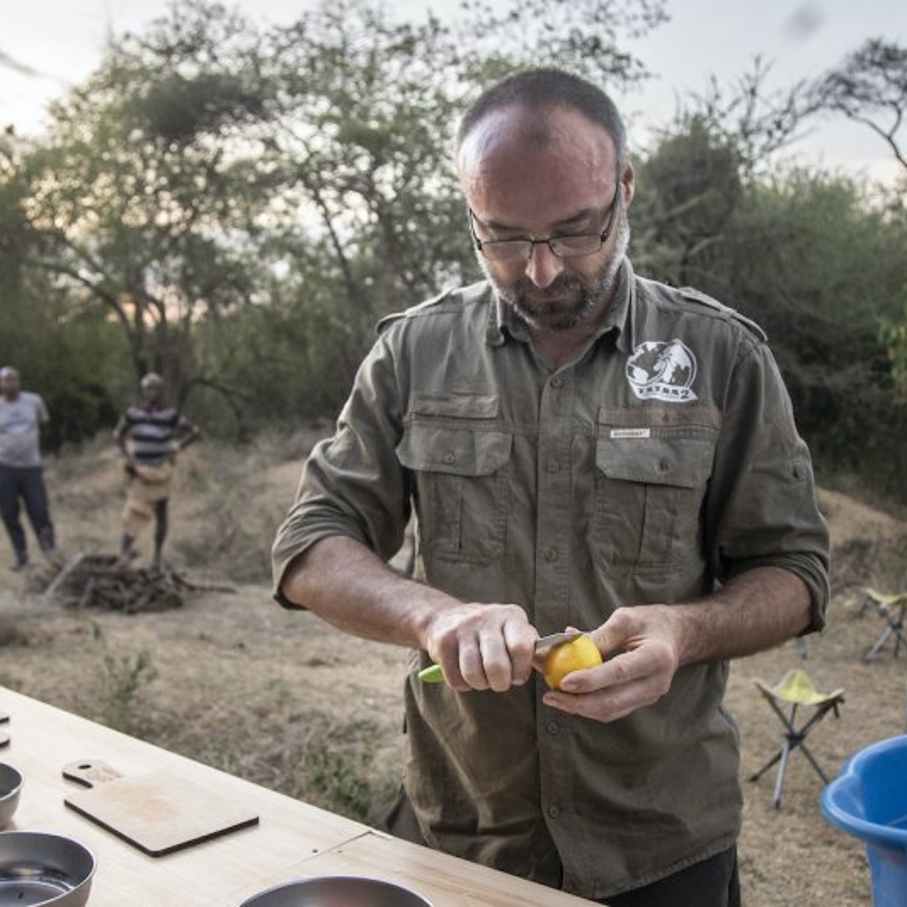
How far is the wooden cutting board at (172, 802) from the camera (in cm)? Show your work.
Edge pixels: (64, 766), (232, 832)
Physical span ≈ 27.2 cm
Span in pixels = √((232 − 64)² + (832 − 766)²) = 180 px
Focal length ≈ 1070 px
Distance from the camera = focal length × physical span ÷ span in pixels = 1070 × 27.2 ÷ 180 = 161.7 cm
